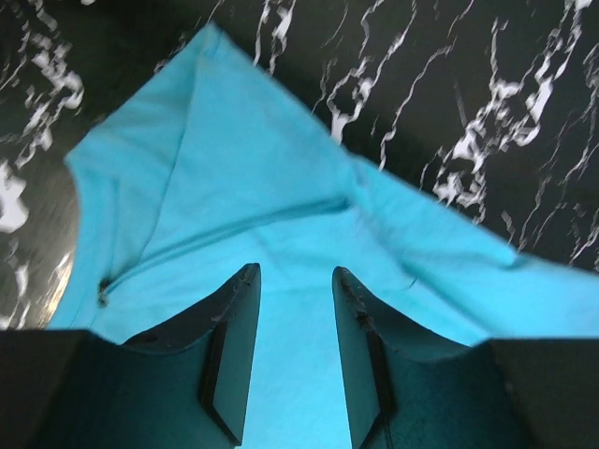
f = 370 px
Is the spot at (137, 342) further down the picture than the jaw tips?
Yes.
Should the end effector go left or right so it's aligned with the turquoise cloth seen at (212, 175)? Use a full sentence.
Horizontally, the turquoise cloth seen at (212, 175) is offset from the gripper to the left.
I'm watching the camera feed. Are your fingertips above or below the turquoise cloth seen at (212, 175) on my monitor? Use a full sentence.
In the photo, the fingertips are below the turquoise cloth seen at (212, 175).
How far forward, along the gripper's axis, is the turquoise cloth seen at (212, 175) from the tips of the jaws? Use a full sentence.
Measured along the approach axis, the fingertips are short of the turquoise cloth seen at (212, 175) by 3.5 inches.
